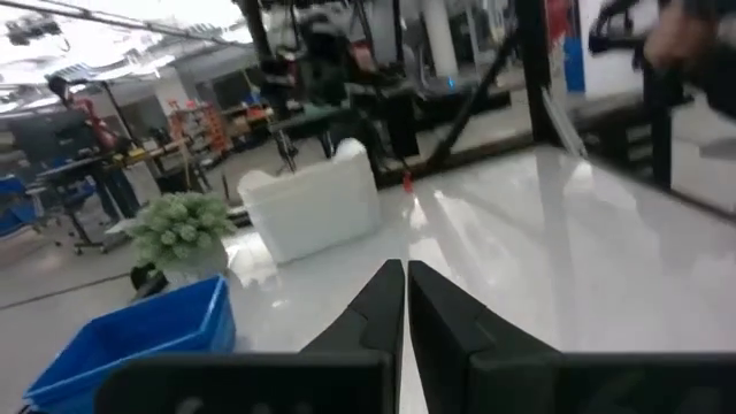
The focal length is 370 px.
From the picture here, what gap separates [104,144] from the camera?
374.2 centimetres

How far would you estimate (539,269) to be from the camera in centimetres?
36.4

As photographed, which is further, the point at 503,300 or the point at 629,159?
the point at 629,159

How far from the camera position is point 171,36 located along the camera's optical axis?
390.2cm

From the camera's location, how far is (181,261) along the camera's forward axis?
528 mm

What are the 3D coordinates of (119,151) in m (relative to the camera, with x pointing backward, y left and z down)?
(-3.816, 2.612, -0.613)

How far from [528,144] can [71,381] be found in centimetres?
73.6

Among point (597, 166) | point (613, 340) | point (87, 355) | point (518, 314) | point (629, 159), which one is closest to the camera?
point (613, 340)

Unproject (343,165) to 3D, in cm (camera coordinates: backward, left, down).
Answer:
(-57.3, 4.3, -7.0)

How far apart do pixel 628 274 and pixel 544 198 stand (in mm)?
194

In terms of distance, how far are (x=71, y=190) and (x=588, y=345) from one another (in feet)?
15.481

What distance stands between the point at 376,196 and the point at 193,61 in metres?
4.208

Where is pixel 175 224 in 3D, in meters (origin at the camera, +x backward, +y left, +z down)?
(-0.528, 0.279, 0.020)

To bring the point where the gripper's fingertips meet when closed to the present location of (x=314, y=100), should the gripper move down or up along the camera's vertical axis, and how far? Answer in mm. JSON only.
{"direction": "up", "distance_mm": 181}

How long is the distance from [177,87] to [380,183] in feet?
13.502

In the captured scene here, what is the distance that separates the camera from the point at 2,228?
12.954ft

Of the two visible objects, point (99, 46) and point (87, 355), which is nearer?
point (87, 355)

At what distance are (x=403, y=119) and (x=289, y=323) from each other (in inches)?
35.22

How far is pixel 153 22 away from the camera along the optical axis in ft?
12.603

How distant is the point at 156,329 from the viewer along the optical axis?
41.3cm

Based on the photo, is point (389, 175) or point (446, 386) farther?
point (389, 175)

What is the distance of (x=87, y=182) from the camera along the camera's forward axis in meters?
3.792

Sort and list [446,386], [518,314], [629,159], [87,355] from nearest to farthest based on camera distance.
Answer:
[446,386]
[518,314]
[87,355]
[629,159]

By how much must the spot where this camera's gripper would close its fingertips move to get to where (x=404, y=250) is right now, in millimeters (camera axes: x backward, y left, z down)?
(-373, -32, 32)

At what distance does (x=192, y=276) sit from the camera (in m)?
0.550

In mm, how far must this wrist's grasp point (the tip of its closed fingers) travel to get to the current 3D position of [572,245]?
338

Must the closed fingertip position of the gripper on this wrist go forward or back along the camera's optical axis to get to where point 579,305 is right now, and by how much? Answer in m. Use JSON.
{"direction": "forward", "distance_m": 0.195}
